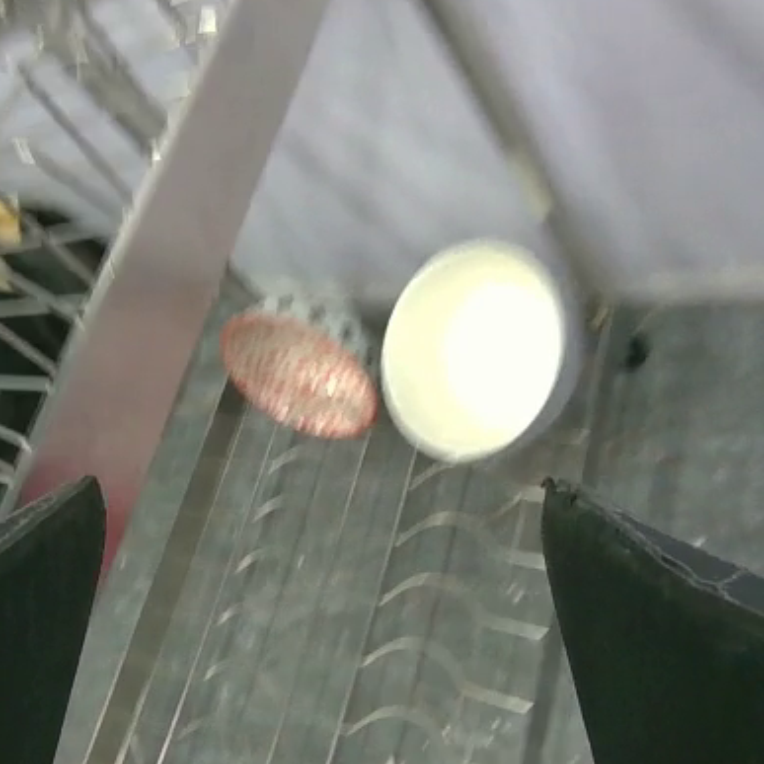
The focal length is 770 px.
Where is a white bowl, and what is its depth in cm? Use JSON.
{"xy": [480, 332], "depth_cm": 44.8}
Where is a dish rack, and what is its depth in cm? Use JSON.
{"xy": [322, 658], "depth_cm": 52.1}
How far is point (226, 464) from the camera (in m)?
0.625
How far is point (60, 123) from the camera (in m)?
0.594
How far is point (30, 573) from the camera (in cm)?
11.3
